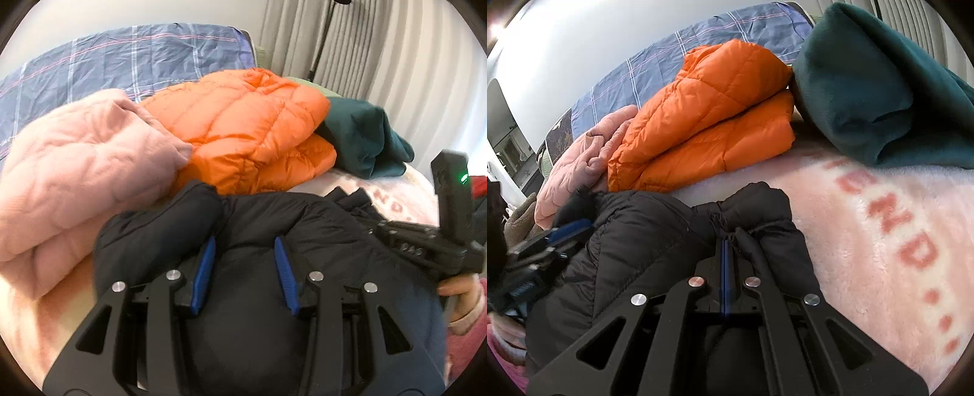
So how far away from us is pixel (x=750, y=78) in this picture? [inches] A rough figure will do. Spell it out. Six inches
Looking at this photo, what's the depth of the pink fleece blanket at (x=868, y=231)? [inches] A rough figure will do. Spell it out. Four inches
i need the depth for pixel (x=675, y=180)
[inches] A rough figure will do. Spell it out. Seven inches
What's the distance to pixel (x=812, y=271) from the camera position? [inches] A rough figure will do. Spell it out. Four inches
